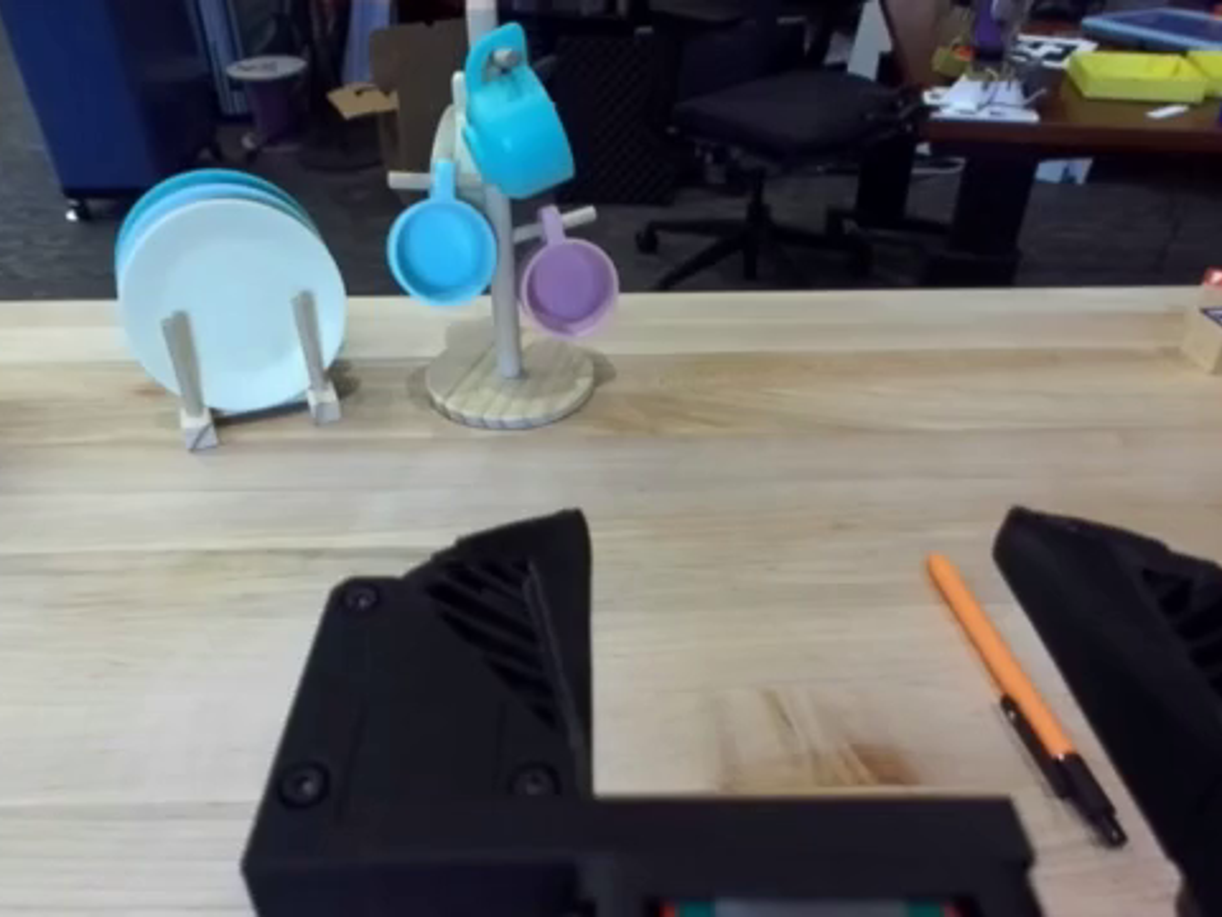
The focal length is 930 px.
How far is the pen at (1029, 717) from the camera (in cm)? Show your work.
Actual size ≈ 13.8 cm
Edge pixels: (927, 564), (1115, 846)
Apparent size = √((1115 − 927)² + (846 − 564)²) = 339 px
Depth = focal length × actual size ÷ apparent size = 930 × 13.8 ÷ 339 = 37.9 cm
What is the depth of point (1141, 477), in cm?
48.5
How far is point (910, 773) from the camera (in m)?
0.342
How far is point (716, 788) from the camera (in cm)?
33.8
